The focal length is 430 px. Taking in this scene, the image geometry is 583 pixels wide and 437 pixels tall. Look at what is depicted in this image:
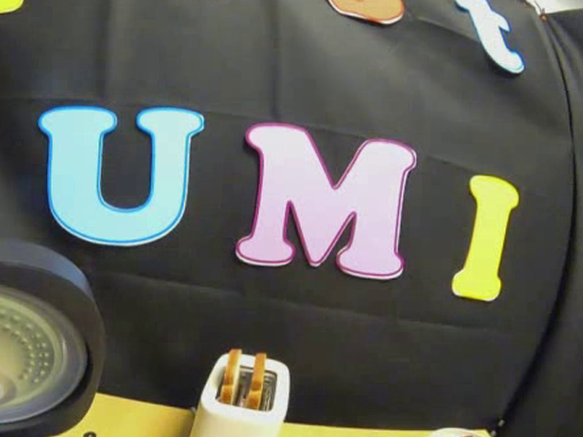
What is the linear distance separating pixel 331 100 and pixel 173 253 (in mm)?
495

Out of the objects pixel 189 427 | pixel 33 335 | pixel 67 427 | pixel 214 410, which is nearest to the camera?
pixel 33 335

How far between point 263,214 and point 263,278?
140mm

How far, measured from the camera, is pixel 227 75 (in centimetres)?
83.6

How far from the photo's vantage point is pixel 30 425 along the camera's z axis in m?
0.30

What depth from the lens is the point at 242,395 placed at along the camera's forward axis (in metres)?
0.57

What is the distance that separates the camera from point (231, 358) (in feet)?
1.89

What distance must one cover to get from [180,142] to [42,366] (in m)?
0.60

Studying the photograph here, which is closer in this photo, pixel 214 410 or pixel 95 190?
pixel 214 410

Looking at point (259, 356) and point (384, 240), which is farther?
point (384, 240)

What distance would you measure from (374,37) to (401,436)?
954mm

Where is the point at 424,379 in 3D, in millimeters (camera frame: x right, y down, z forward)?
(350, 379, 889)

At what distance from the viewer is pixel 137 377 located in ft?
2.48

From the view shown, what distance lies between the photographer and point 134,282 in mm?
767

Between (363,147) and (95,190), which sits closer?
(95,190)

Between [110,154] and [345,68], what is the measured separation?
55.7cm

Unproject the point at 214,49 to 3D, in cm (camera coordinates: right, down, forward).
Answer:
(-12.3, -40.9, 83.5)

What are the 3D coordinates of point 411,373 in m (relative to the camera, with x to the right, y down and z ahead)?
(0.308, 0.359, 0.880)

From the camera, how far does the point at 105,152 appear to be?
777 millimetres

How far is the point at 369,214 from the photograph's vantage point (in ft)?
2.86

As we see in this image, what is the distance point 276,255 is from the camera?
32.62 inches

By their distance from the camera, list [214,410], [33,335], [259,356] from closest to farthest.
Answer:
[33,335] < [214,410] < [259,356]

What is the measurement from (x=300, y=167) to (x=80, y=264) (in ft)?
1.63
